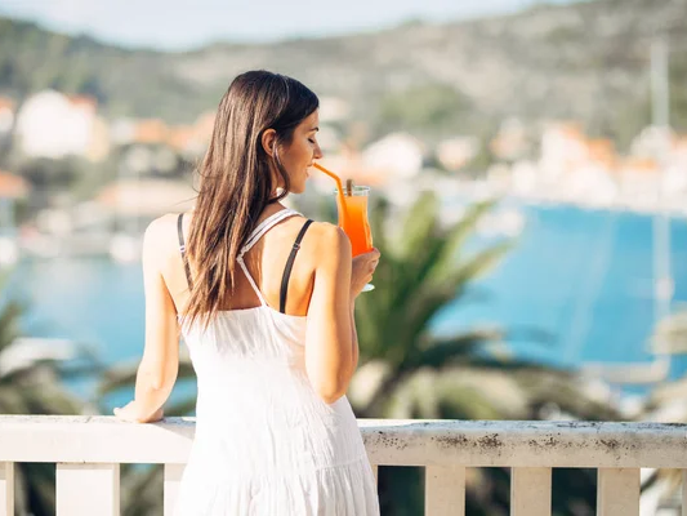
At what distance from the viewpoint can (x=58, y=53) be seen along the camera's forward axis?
2191cm

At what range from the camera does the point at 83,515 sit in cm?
163

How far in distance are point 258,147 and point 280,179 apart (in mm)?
58

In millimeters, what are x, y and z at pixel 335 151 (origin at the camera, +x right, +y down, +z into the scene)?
(-160, -2197, 20641)

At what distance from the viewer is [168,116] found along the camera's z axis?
21.6 metres

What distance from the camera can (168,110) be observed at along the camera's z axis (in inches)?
852

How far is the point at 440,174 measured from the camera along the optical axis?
20.7 metres

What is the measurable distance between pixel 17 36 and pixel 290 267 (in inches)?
886

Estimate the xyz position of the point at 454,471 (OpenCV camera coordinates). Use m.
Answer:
(0.18, 0.35, 1.62)

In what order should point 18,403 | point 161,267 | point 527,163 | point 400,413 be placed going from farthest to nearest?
point 527,163
point 18,403
point 400,413
point 161,267

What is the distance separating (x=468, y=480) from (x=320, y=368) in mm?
5953

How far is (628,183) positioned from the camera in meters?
19.9

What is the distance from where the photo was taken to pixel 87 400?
432 inches

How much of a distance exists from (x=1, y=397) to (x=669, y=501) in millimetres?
5742

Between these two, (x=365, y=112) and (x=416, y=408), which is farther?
(x=365, y=112)

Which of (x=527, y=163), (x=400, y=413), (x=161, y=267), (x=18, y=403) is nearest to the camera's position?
(x=161, y=267)

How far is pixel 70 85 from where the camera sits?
72.2 feet

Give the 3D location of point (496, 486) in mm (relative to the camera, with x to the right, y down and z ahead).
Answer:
(1158, 1727, 7539)

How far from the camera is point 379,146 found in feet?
69.0

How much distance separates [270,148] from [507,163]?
19.8 m

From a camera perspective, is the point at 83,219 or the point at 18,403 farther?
the point at 83,219

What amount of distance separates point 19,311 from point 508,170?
1322cm

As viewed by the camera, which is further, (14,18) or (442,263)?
(14,18)
